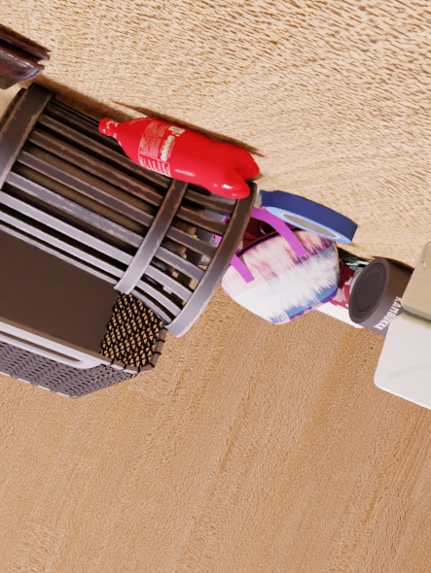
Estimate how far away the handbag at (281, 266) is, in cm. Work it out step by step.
Endpoints: (238, 251), (334, 297)
True size ~ 11.9 cm
Apparent size = sqrt((334 - 238)**2 + (297 - 251)**2) = 106 px
Focal length ~ 890 px
Depth = focal length * true size / apparent size = 890 * 11.9 / 106 = 99.9 cm
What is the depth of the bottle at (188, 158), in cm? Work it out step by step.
Endpoints: (100, 120), (255, 177)
True size ~ 13.3 cm
Apparent size = sqrt((255 - 100)**2 + (177 - 120)**2) = 165 px
Depth = focal length * true size / apparent size = 890 * 13.3 / 165 = 71.7 cm
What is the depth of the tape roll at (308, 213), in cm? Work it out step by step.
Endpoints: (260, 198), (355, 233)
True size ~ 9.9 cm
Apparent size = sqrt((355 - 260)**2 + (233 - 198)**2) = 101 px
Depth = focal length * true size / apparent size = 890 * 9.9 / 101 = 87.2 cm
